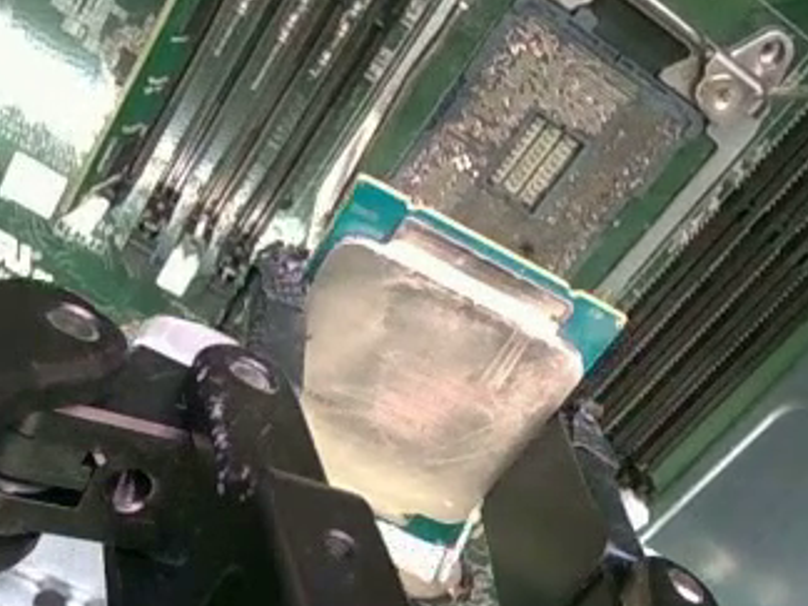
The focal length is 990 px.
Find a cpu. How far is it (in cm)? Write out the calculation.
Pixel: (442, 362)
Endpoints: (306, 299), (530, 434)
Size in the image = √((530 − 306)² + (434 − 299)²) = 262 px
True size ≈ 4.0 cm
Depth = focal length × true size / size in the image = 990 × 4.0 / 262 = 15.1 cm
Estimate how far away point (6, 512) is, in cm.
9.9
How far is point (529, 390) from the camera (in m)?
0.147
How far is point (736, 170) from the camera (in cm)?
22.7
